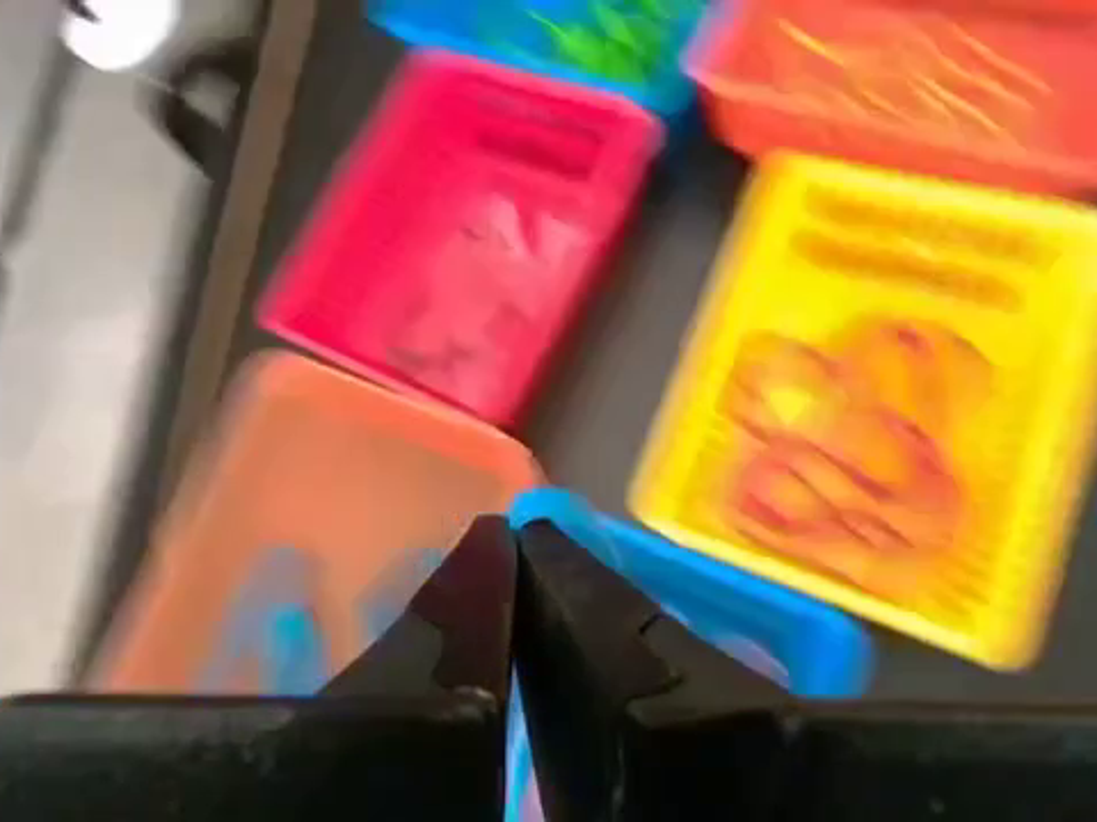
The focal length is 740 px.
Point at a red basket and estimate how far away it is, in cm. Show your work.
Position in the image: (428, 293)
Edge pixels: (348, 166), (588, 285)
Span in the image = √((588 - 348)² + (285 - 166)²) = 268 px
True span ≈ 12.1 cm
Distance = focal length · true span / span in the image = 740 · 12.1 / 268 = 33.4 cm
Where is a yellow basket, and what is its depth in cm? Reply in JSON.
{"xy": [869, 455], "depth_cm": 28.8}
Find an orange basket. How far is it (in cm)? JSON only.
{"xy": [341, 480], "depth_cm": 35.1}
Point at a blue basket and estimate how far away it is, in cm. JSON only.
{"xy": [606, 44], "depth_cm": 35.3}
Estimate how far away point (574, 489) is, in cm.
32.3
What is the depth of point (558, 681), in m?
0.076
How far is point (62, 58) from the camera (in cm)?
180.8
